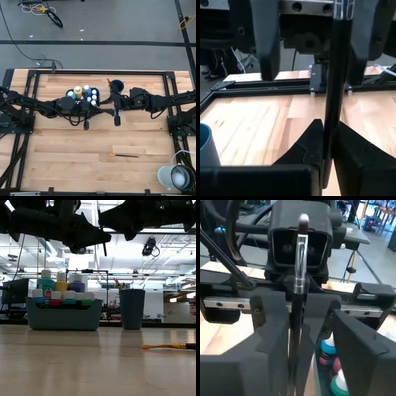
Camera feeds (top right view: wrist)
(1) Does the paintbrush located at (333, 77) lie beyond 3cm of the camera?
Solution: yes
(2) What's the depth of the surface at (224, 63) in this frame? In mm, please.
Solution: 2366mm
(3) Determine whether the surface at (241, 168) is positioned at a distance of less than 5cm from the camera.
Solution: yes
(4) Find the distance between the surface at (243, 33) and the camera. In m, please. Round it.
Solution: 0.12m
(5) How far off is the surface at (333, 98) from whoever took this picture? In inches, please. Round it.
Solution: 3in
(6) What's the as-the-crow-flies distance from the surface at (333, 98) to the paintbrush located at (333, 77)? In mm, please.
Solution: 10mm
